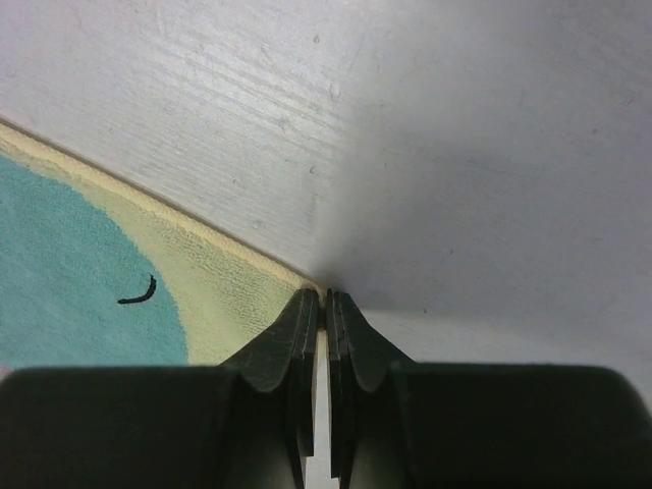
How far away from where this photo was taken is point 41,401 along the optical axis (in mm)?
31

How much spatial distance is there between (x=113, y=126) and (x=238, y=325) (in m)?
0.092

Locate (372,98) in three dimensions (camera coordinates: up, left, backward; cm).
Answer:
(3.8, -1.3, -10.5)

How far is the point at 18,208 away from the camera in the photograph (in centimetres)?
16.0

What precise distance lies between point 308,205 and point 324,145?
0.071 ft

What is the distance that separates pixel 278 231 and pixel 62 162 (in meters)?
0.081

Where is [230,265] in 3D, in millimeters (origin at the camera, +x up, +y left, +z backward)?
(-9, 36, -154)

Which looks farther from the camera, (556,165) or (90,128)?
(90,128)

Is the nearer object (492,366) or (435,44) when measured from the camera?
(492,366)

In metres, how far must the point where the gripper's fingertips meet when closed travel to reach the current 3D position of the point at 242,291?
0.032

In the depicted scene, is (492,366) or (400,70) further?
(400,70)

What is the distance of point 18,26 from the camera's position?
11.4cm

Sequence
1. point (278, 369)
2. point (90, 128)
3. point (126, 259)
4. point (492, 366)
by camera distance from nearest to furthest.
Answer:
point (492, 366) → point (278, 369) → point (90, 128) → point (126, 259)

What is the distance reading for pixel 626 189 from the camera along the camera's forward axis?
10.4cm

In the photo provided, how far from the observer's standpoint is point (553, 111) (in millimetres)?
97

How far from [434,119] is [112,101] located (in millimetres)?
96

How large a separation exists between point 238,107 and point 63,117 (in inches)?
2.45

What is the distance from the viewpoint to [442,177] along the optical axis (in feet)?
0.372

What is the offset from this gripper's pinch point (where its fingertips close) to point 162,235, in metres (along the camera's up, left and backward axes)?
(0.022, 0.059, -0.003)

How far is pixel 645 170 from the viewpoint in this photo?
0.330ft

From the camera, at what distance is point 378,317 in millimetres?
152

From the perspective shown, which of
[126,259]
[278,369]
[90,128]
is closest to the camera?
[278,369]

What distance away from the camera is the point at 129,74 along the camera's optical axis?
0.378 feet

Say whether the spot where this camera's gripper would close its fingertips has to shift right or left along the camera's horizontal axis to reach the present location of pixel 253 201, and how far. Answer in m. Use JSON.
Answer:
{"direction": "left", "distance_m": 0.020}

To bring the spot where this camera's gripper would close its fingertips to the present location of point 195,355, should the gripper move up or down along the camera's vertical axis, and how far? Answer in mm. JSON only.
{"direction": "down", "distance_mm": 36}

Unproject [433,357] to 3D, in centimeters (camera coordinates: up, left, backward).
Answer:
(-4.5, -4.4, -15.9)

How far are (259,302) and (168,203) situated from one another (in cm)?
5.2
